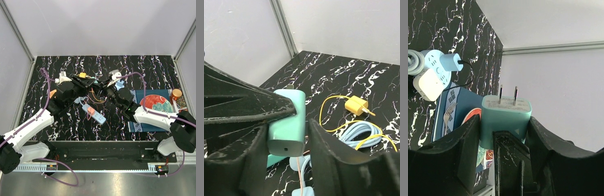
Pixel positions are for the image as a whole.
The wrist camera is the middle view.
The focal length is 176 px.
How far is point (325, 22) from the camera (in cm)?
63.5
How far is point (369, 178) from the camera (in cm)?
3.9
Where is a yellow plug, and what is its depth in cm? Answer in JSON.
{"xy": [356, 106], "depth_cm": 44.9}
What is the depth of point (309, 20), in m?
0.676
